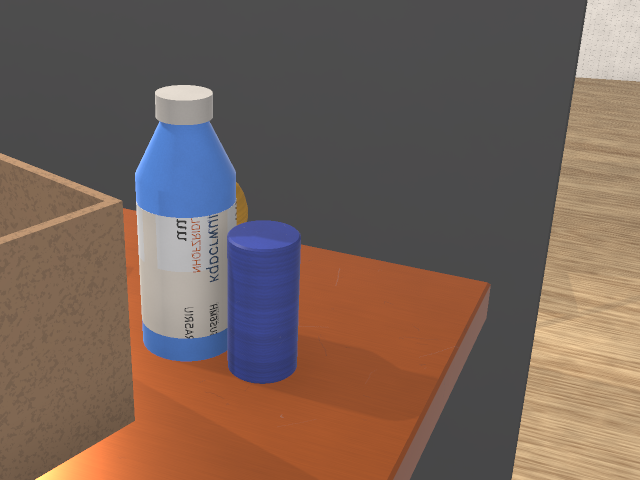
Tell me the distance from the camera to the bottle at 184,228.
47.4 cm
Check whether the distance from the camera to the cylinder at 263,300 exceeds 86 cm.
No
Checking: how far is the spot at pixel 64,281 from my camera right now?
39.3 cm
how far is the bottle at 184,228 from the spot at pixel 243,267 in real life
3.9 cm
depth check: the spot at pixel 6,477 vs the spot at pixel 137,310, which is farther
The spot at pixel 137,310
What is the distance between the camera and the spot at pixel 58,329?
39.9 cm
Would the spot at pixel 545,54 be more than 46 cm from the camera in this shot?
Yes
